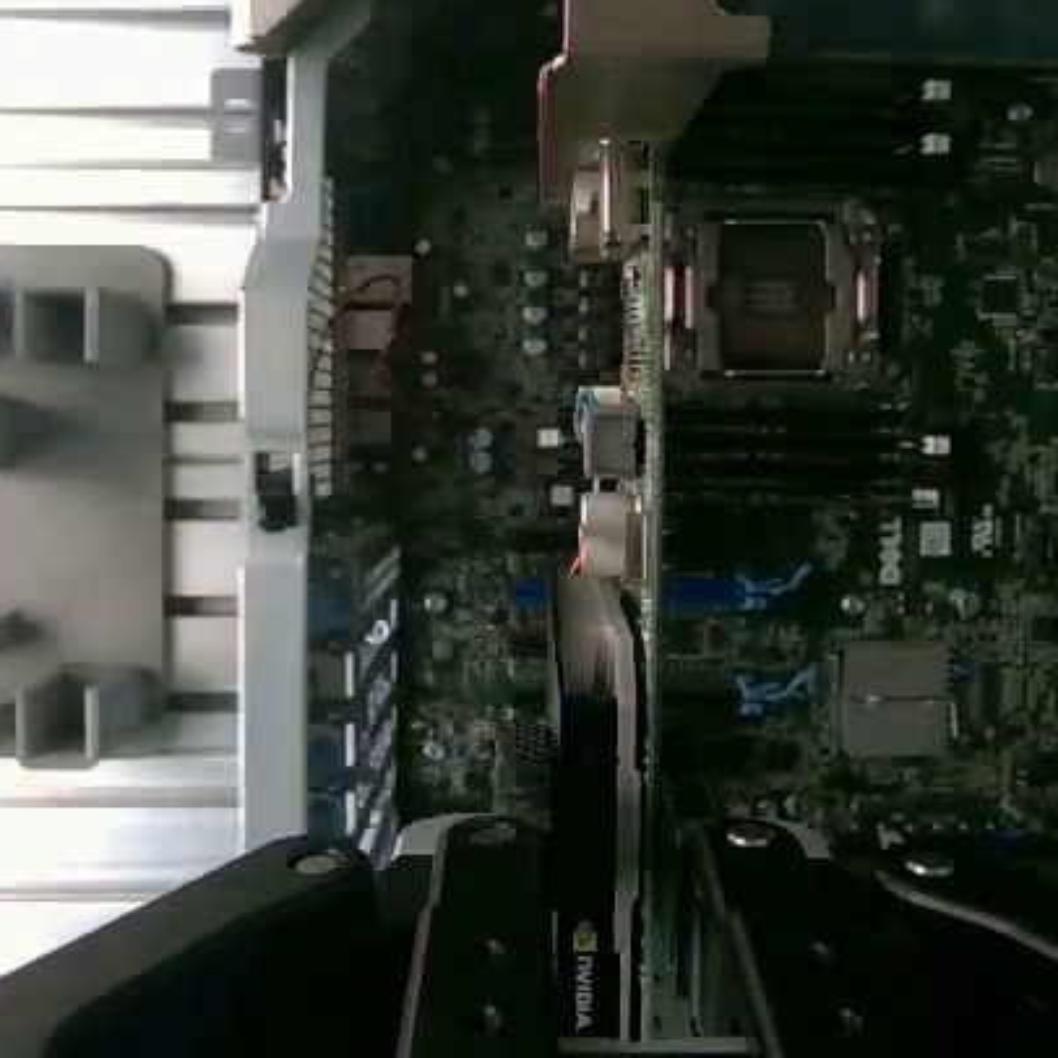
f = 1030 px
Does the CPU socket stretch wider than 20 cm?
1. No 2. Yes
1.
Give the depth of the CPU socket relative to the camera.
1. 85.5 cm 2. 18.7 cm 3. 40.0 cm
3.
